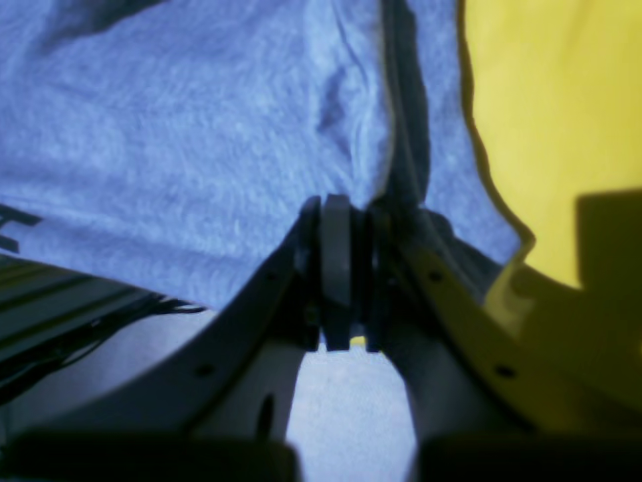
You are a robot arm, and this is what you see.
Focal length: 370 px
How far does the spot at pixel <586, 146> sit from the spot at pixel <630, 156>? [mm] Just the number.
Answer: 12
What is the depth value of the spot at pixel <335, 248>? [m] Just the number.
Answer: 0.094
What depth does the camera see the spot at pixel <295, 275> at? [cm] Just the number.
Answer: 8.9
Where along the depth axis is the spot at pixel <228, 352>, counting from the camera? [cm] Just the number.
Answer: 6.4
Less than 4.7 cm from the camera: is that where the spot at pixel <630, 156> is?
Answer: No.
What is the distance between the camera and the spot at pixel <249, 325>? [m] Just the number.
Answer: 0.071
